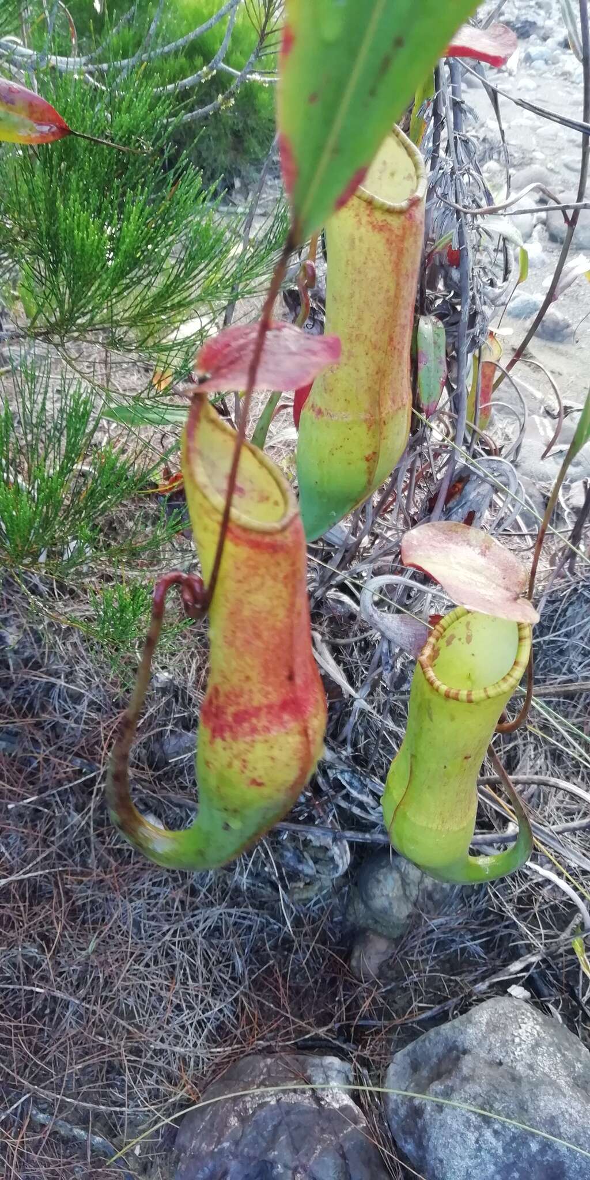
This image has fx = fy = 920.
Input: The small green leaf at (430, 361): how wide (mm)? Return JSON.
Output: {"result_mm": 15}
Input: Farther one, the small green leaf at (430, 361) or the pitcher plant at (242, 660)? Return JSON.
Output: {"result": "small green leaf"}
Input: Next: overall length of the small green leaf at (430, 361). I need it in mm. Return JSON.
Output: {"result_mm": 51}
